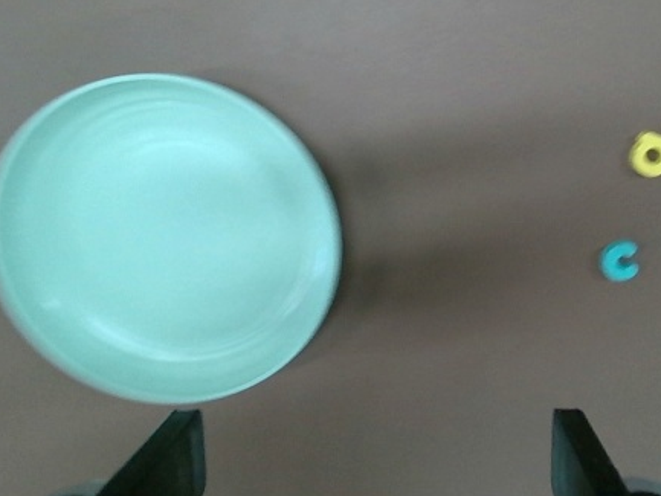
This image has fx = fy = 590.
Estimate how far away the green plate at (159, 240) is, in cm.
33.0
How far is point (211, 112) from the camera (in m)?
0.34
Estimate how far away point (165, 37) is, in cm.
34.1
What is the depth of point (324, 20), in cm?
34.5
